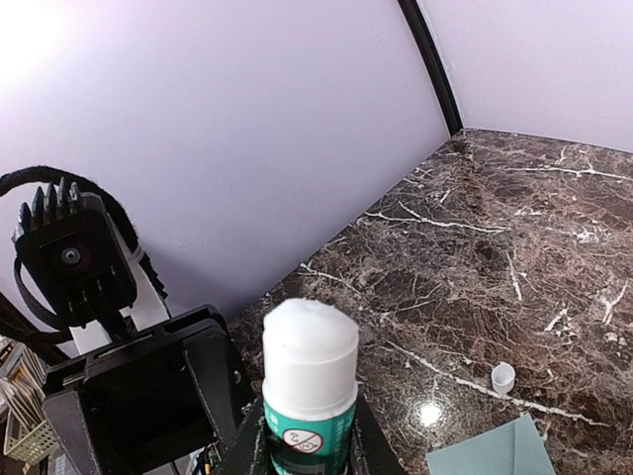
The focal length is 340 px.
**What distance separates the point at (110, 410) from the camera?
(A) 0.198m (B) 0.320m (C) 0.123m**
(C)

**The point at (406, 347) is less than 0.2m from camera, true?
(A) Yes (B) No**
(B)

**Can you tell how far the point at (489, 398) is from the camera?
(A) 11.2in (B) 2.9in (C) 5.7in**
(A)

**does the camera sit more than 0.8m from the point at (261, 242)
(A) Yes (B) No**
(B)

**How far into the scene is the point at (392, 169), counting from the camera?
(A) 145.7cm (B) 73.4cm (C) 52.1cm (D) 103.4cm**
(B)

